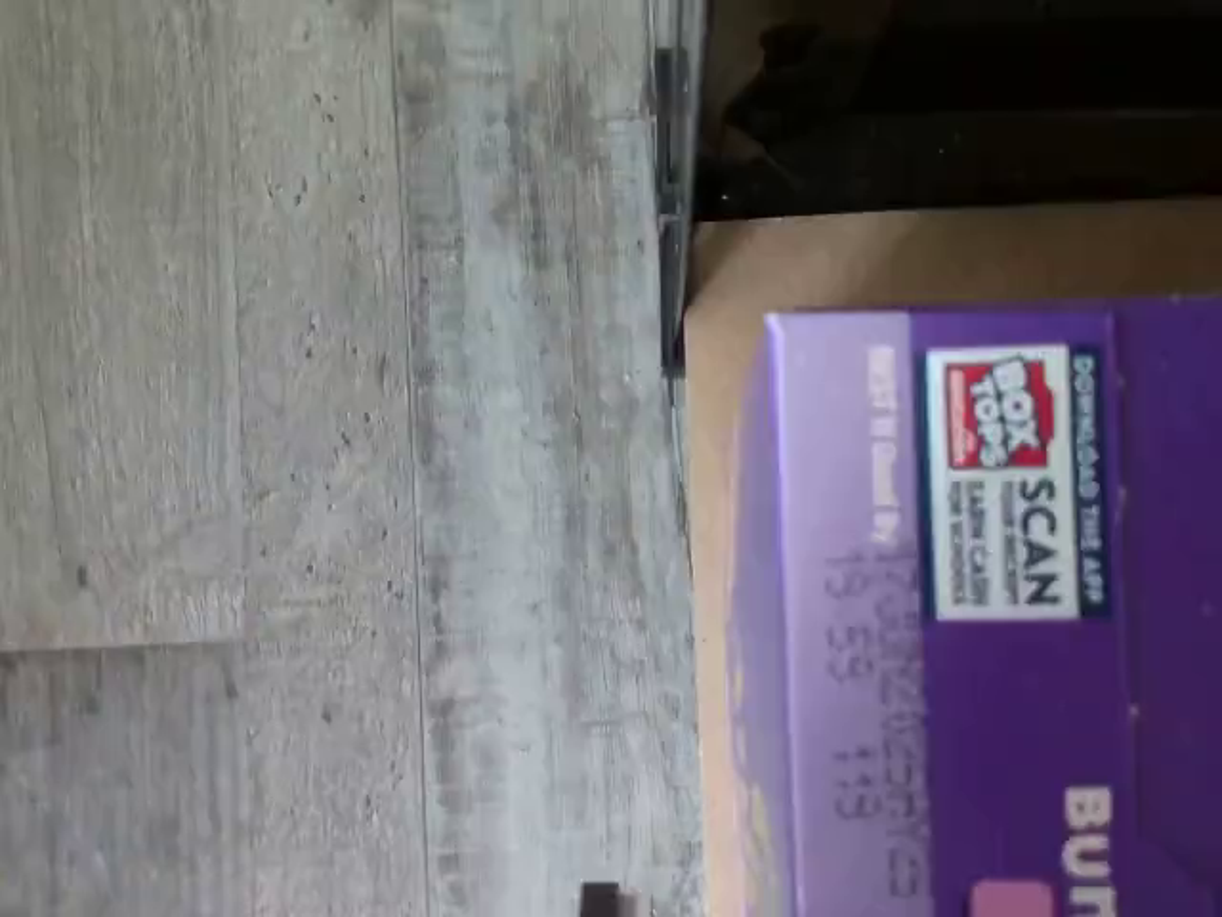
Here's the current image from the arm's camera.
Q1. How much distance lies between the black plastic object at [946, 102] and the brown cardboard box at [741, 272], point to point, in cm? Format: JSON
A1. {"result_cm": 7.9}

